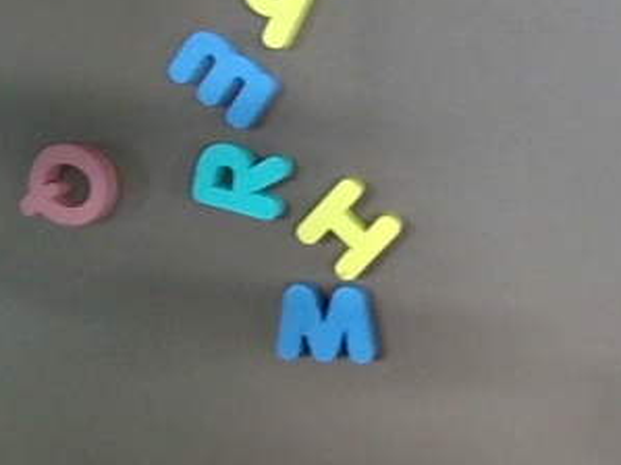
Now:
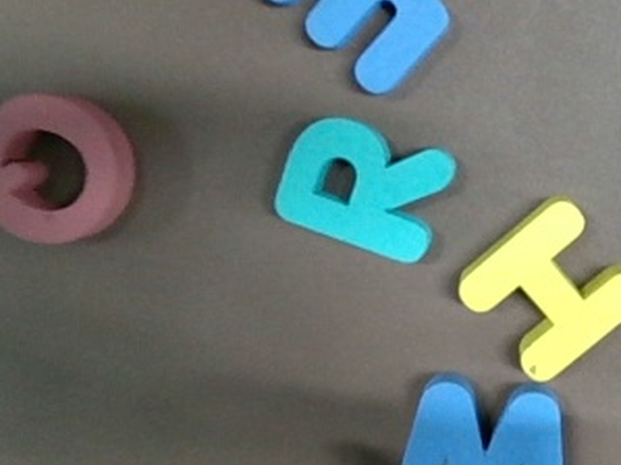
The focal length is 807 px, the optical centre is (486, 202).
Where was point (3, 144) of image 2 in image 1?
[44, 173]
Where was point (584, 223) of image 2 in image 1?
[362, 190]
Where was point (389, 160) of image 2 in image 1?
[251, 164]
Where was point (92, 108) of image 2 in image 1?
[89, 149]
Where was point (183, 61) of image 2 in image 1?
[136, 118]
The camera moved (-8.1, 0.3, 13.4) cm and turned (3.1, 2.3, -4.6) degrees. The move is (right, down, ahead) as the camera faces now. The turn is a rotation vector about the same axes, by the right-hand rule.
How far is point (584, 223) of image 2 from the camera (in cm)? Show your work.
Same point in image 1: (362, 190)
Lens distortion: small
Corrected for the turn = (362, 190) rotated by (-3.1, -2.3, 4.6) degrees = (328, 222)
Parallax in x = 328 - 584 = -256 px
Pixels from centre = 328 - 486 = -158 px
Depth = (focal length * move right - pixels from centre * move ahead) / parallax = (807 * (-8.1) - (-158) * 13.4) / (-256) = (-6536.7 - (-2117.2)) / (-256) = -4419.5 / (-256) = 17.3 cm
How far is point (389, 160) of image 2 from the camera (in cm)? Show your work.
Same point in image 1: (251, 164)
Lens distortion: small
Corrected for the turn = (251, 164) rotated by (-3.1, -2.3, 4.6) degrees = (218, 187)
Parallax in x = 218 - 389 = -171 px
Pixels from centre = 218 - 486 = -268 px
Depth = (focal length * move right - pixels from centre * move ahead) / parallax = (807 * (-8.1) - (-268) * 13.4) / (-171) = (-6536.7 - (-3591.2)) / (-171) = -2945.5 / (-171) = 17.2 cm
